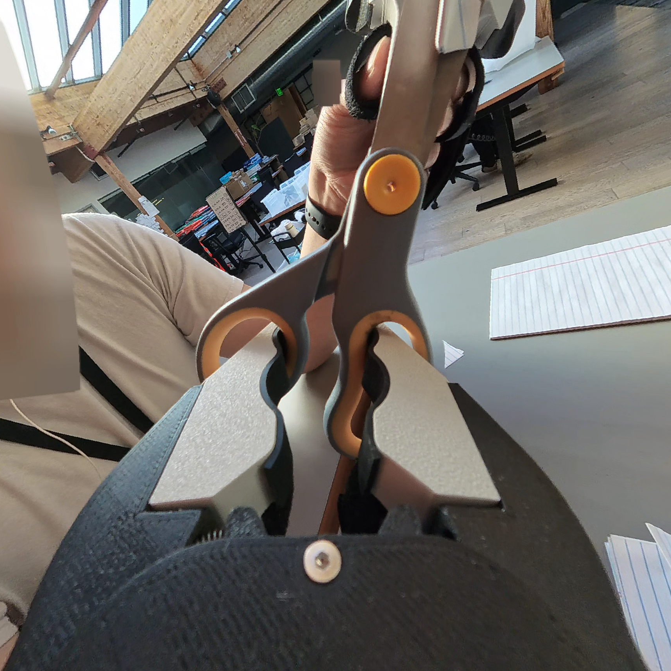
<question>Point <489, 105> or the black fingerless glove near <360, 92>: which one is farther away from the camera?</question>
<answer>point <489, 105></answer>
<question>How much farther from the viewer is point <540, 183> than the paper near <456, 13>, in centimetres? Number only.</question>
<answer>234.7</answer>
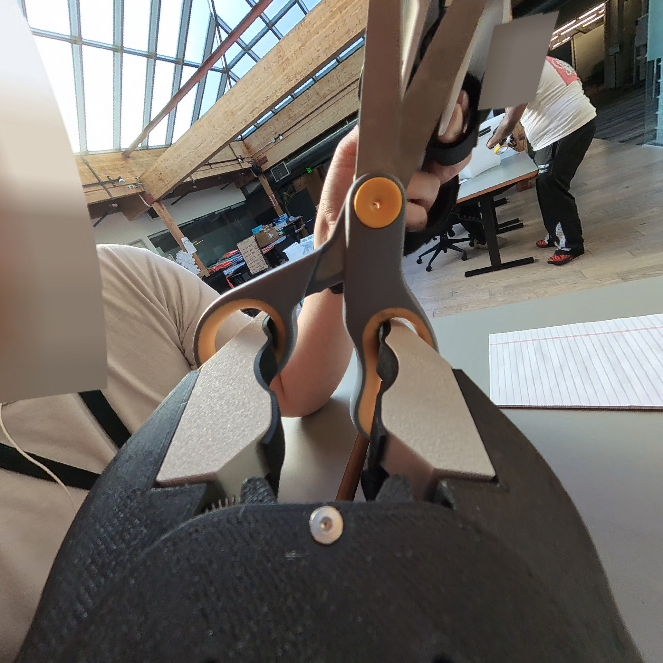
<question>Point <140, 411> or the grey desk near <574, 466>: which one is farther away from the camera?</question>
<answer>point <140, 411></answer>
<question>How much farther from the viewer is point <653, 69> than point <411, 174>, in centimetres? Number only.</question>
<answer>318.5</answer>
